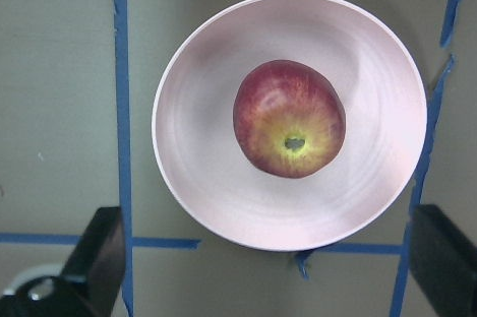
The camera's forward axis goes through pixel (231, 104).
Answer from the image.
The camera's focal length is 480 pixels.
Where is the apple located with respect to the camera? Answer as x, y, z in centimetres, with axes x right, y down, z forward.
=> 3.5, 0.6, 28.4
